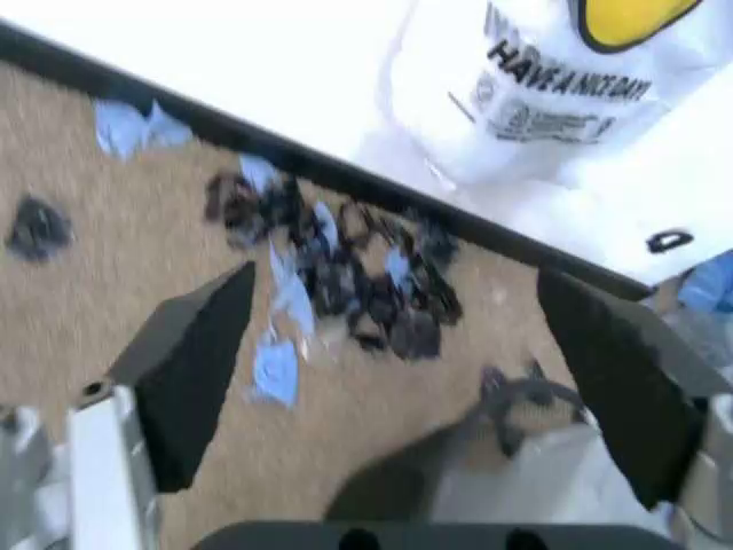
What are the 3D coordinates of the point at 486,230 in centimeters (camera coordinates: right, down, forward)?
(19.9, -5.4, 60.1)

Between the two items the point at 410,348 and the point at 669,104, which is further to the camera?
the point at 410,348

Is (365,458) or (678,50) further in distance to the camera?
(365,458)

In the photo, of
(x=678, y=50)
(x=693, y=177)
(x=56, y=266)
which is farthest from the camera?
(x=693, y=177)

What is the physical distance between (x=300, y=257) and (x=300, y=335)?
76 millimetres

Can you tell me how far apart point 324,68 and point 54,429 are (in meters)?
0.383

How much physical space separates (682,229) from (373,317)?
0.492 m

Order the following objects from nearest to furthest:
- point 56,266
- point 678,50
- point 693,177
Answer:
1. point 678,50
2. point 56,266
3. point 693,177

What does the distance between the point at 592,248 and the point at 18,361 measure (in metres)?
0.782

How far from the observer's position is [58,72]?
1.426ft

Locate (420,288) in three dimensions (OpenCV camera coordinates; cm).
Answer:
(8.6, 1.4, 55.2)

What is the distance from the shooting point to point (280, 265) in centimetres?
48.3

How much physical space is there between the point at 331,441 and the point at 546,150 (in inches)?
13.37

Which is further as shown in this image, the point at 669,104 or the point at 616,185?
the point at 616,185

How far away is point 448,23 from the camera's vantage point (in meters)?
0.297

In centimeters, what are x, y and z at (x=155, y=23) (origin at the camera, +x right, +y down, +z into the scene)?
(-21.6, -19.7, 38.5)

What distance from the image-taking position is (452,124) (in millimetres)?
322

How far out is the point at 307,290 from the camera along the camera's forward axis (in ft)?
1.563

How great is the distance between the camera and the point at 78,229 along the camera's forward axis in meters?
0.412

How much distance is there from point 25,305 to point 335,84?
365 mm

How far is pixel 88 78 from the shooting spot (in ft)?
1.437

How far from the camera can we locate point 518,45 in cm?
27.5

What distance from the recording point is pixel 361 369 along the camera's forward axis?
1.615 feet
